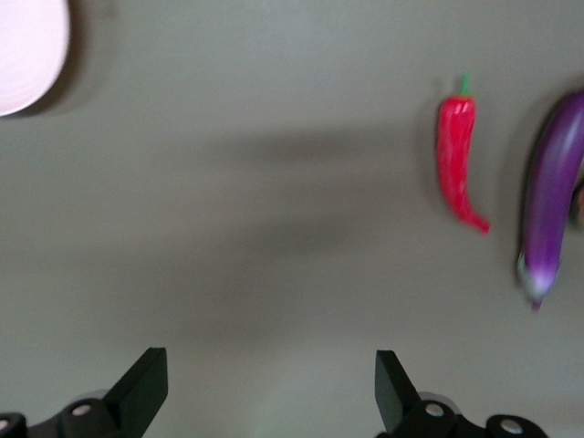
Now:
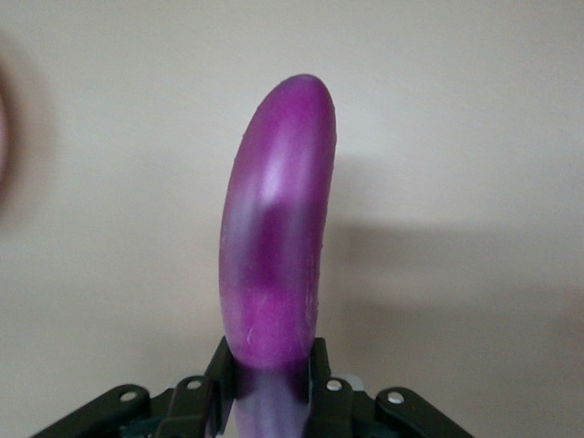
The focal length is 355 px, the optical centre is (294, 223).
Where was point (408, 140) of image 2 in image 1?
out of view
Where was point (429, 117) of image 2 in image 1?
out of view
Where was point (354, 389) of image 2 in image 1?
on the gripper
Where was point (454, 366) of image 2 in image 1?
[476, 154]
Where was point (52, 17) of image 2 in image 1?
out of view
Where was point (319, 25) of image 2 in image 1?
out of view
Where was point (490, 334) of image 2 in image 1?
[502, 125]
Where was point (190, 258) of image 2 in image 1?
[265, 101]
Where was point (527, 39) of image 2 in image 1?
out of view
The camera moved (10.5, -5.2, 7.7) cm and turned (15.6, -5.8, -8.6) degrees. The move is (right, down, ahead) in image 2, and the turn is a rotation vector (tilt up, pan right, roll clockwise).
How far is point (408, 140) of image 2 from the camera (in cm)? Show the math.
Match in image 1: out of view, so can't triangulate
Estimated depth ≈ 25.9 cm
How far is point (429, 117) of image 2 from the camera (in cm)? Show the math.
Match in image 1: out of view, so can't triangulate
Estimated depth ≈ 25.5 cm
